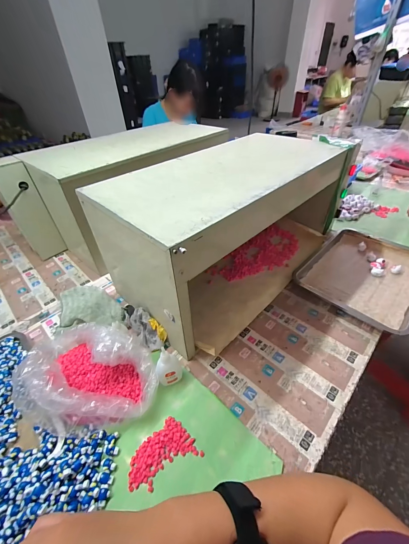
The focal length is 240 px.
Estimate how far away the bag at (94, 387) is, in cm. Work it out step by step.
Endpoints: (11, 381), (158, 382)
Physical size ≈ 26.5 cm
Apparent size = sqrt((158 - 11)^2 + (382 - 381)^2) = 147 px
Depth = focal length * physical size / apparent size = 240 * 26.5 / 147 = 43.3 cm
